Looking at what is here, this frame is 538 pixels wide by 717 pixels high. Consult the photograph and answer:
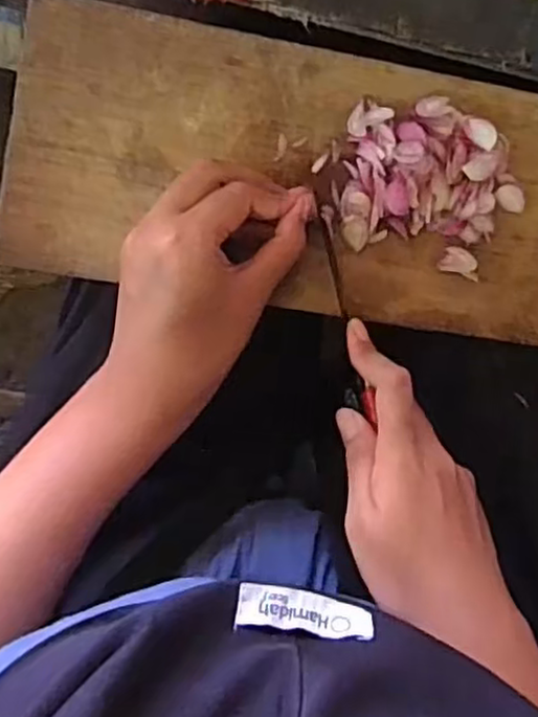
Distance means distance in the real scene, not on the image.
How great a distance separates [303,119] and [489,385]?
0.646 ft

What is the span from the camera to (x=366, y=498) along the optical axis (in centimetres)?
35.9

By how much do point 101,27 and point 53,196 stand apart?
96 mm

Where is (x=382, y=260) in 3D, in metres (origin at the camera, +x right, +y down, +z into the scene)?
(0.068, -0.058, 0.408)

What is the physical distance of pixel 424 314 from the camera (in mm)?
411

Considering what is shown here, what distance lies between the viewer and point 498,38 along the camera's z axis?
39.8cm

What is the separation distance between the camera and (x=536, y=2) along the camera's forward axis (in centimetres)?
39.6

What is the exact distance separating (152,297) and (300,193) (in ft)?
0.33

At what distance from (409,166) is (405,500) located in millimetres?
179

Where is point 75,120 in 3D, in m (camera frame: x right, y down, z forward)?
(-0.100, -0.130, 0.406)

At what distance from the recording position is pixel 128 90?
1.331ft

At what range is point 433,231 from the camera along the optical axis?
1.326ft

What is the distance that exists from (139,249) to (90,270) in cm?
7.2

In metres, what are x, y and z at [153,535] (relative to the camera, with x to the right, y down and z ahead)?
(-0.062, 0.100, 0.436)

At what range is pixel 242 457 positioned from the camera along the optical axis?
0.47 m

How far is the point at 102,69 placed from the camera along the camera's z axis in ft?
1.33

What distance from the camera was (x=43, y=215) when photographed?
0.41 meters
